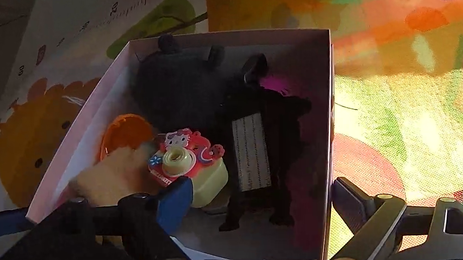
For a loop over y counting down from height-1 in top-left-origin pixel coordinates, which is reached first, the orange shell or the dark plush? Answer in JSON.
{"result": "the orange shell"}
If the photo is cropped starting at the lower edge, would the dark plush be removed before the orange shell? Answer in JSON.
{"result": "no"}
